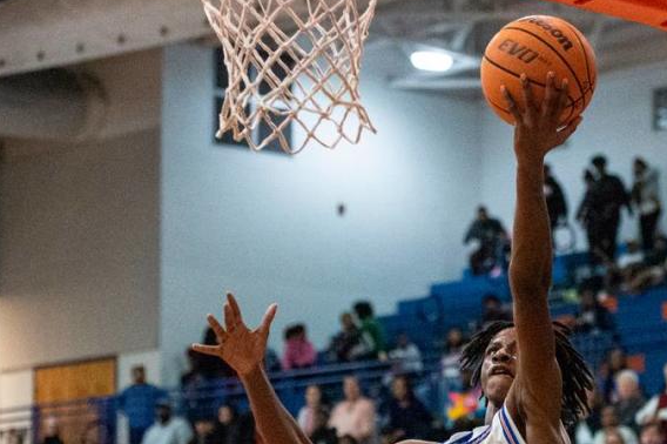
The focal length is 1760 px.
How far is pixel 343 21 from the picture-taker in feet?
21.7

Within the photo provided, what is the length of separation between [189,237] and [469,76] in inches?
197

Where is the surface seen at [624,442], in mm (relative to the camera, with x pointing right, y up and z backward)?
(2209, -1674, -13307)

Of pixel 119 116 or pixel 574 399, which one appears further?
pixel 119 116

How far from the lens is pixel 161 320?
20396 millimetres

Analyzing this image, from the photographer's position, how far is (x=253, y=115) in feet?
21.3

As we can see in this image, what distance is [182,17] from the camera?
16.9 m

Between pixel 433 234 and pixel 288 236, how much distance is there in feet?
8.54

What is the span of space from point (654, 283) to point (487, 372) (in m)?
14.8

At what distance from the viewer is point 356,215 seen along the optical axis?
22461 millimetres

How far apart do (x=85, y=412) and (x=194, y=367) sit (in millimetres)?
1371

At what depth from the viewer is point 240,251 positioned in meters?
21.2

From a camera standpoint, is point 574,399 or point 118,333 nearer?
point 574,399

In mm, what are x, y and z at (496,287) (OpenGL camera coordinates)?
(1916, -768, -20706)

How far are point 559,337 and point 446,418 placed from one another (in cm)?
1162

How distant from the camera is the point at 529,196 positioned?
161 inches

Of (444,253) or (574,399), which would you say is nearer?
(574,399)

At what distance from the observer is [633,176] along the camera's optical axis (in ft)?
72.9

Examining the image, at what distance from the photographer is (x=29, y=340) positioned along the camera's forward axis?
22.1 metres

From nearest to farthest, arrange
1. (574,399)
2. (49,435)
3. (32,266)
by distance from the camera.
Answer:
1. (574,399)
2. (49,435)
3. (32,266)

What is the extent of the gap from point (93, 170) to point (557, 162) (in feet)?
20.4

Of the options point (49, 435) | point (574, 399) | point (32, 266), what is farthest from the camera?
point (32, 266)

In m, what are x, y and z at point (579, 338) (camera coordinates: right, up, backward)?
(2.24, -1.07, -16.00)
